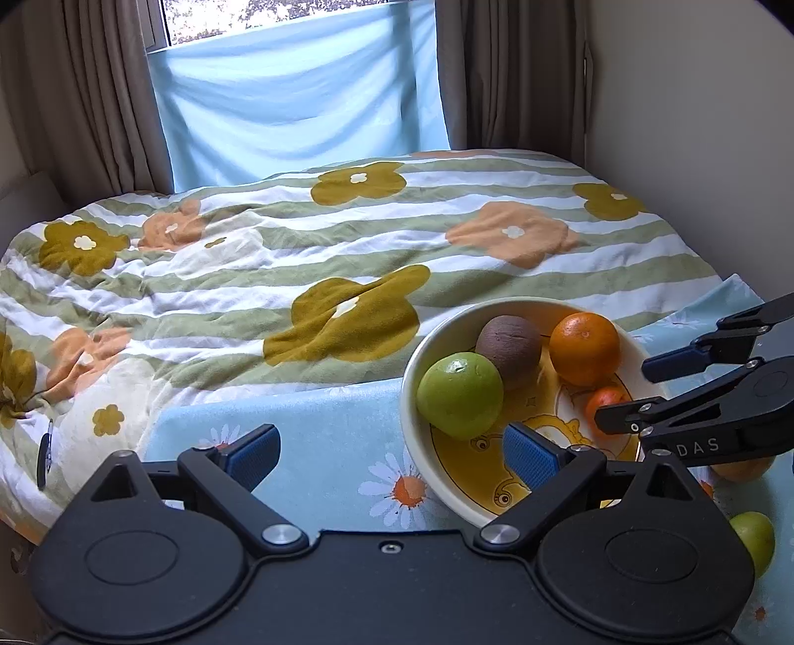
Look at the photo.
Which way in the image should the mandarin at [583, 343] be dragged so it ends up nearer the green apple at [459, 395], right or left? Left.
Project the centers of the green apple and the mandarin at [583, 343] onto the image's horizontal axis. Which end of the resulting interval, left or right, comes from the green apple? Left.
